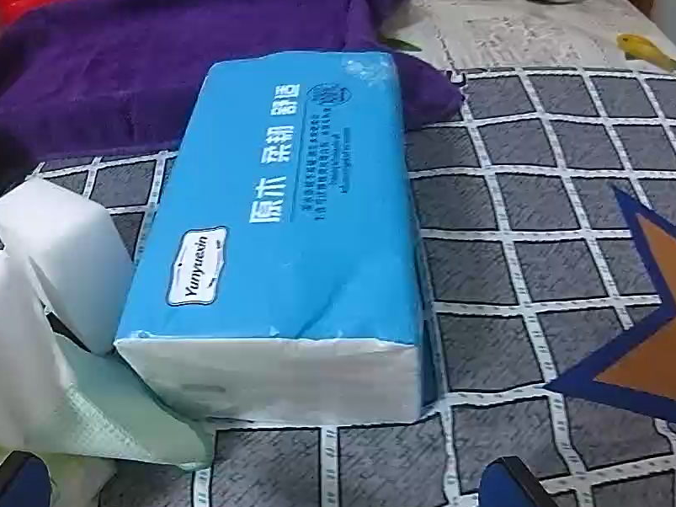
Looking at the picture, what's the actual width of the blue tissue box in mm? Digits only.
85

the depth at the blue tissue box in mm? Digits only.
141

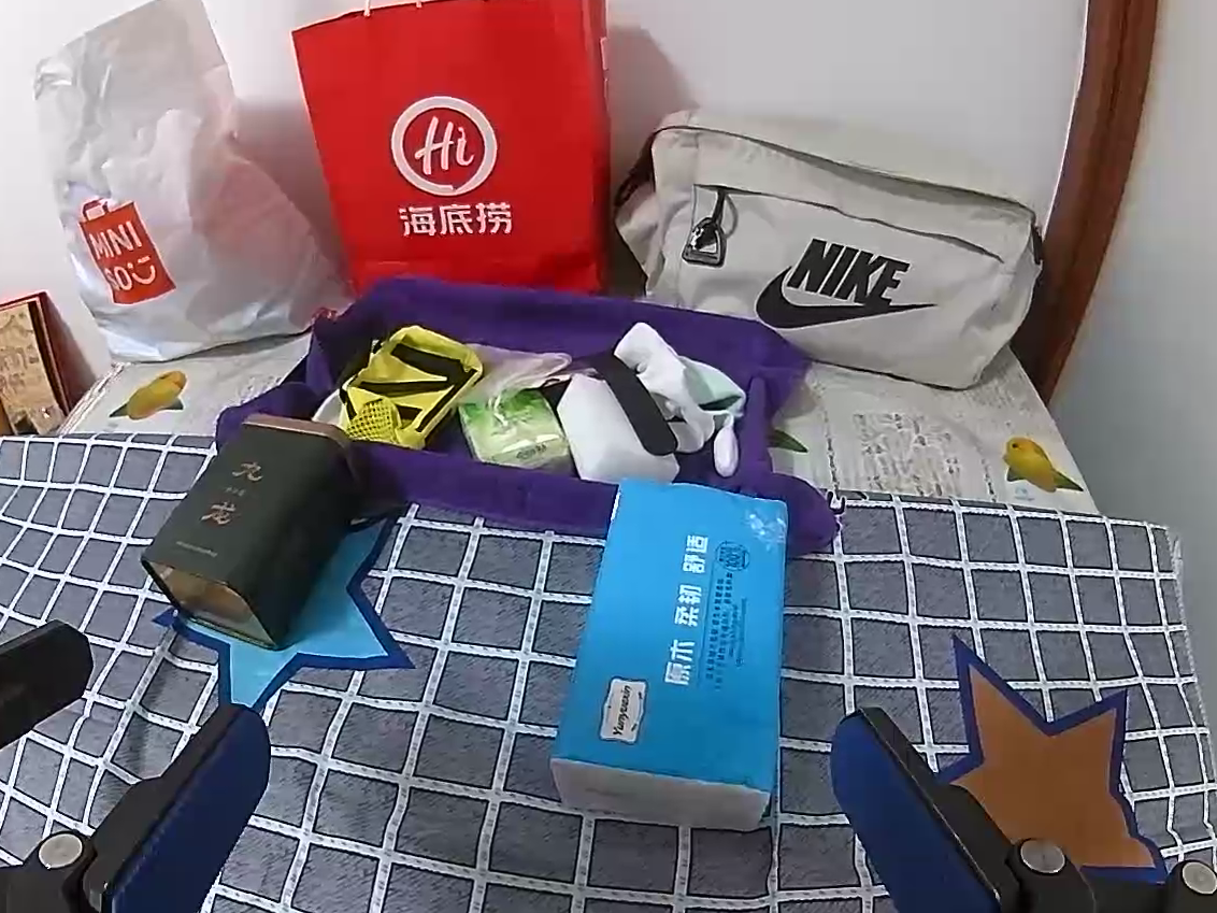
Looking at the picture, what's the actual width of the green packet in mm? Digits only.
58

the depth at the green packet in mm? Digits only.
405

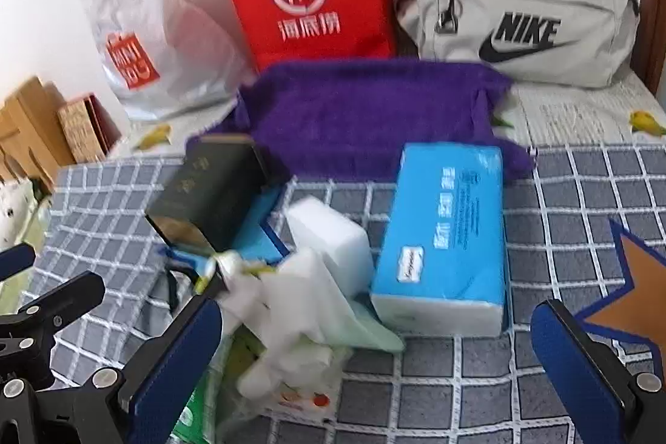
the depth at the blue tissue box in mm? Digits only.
236

